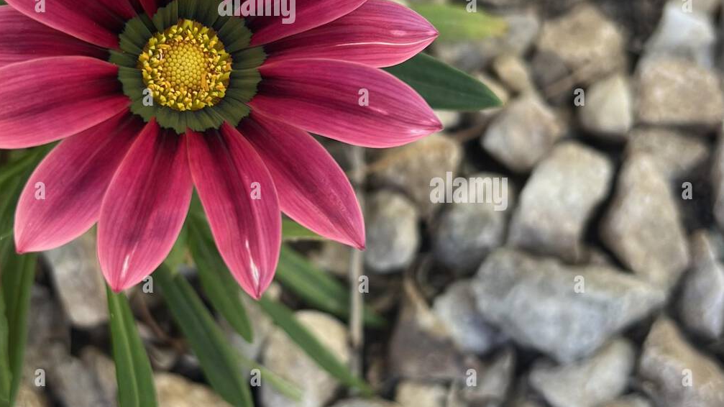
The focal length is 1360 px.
**Question:** Of the green inner ring and the white gravel stone at pixel column 559, row 303, which has the smaller depth?
**Answer:** The green inner ring.

**Question:** Of the yellow flower center and pixel column 602, row 328, which has the smaller depth?
**Answer:** The yellow flower center.

**Question:** Of pixel column 437, row 165 and pixel column 417, row 34, which has the smaller depth?
**Answer:** Pixel column 417, row 34.

**Question:** Of pixel column 382, row 324 and the pink petal at pixel column 344, row 101, which has the smaller depth?
**Answer:** The pink petal at pixel column 344, row 101.

**Question:** From this vantage point, how far off is the pink gazania flower in cm?
**Answer:** Around 20.7cm.

**Question:** How far off is pixel column 602, row 328 from the pink petal at pixel column 344, row 101 in cm?
**Answer:** Around 12.4cm.

